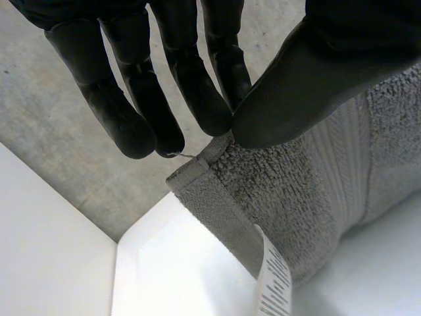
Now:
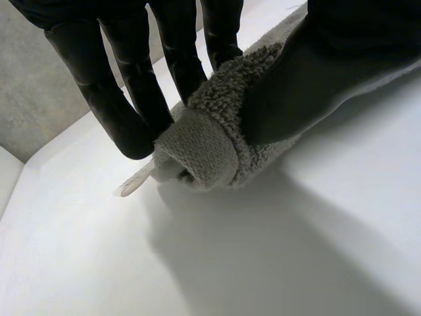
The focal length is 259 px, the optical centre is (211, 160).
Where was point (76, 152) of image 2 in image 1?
[168, 238]
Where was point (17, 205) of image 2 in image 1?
[124, 285]
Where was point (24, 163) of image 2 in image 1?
[116, 242]
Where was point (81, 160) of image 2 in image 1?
[176, 247]
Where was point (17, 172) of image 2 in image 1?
[114, 252]
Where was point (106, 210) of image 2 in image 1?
[216, 300]
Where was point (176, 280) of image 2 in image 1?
out of view
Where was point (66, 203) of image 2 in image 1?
[174, 289]
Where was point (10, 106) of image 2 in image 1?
[108, 197]
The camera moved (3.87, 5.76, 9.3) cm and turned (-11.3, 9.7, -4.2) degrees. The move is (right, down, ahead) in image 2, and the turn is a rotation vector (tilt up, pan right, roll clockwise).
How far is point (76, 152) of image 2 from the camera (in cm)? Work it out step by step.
Match in image 1: (168, 238)
Lens distortion: small
With the camera's turn undone = (168, 238) rotated by (11.3, -9.7, 4.2) degrees = (120, 182)
Parallax in x = 120 - 76 = 44 px
Pixels from centre = 120 - 211 = -91 px
Depth = (focal length × move right - pixels from centre × move ahead) / parallax = (259 × 3.87 - (-91) × 9.3) / 44 = (1002.33 - (-846.3)) / 44 = 1848.63 / 44 = 42.0 cm
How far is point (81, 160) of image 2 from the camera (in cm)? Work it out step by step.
Match in image 1: (176, 247)
Lens distortion: small
With the camera's turn undone = (176, 247) rotated by (11.3, -9.7, 4.2) degrees = (128, 191)
Parallax in x = 128 - 81 = 47 px
Pixels from centre = 128 - 211 = -83 px
Depth = (focal length × move right - pixels from centre × move ahead) / parallax = (259 × 3.87 - (-83) × 9.3) / 47 = (1002.33 - (-771.9)) / 47 = 1774.23 / 47 = 37.7 cm
